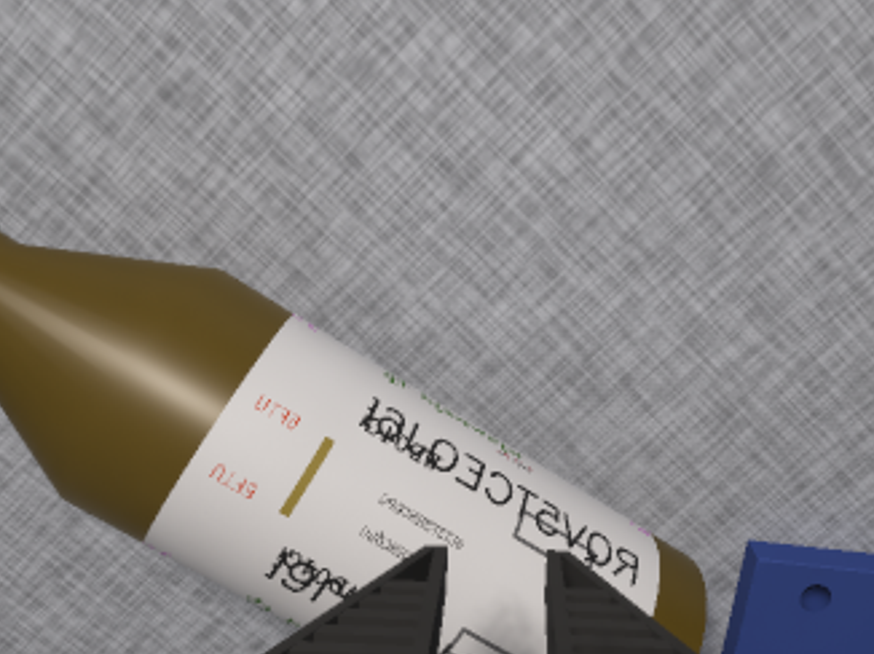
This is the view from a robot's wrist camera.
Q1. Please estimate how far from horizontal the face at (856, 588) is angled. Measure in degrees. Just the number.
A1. 0

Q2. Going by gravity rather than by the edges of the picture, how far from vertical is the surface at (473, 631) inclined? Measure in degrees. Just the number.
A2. 82

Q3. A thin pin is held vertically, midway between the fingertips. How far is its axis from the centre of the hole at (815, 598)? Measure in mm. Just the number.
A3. 119

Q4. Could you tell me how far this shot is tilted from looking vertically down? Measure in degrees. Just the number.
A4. 17

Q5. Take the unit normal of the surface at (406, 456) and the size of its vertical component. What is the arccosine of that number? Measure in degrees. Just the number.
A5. 54

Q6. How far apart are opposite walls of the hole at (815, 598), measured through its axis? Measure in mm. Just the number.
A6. 9

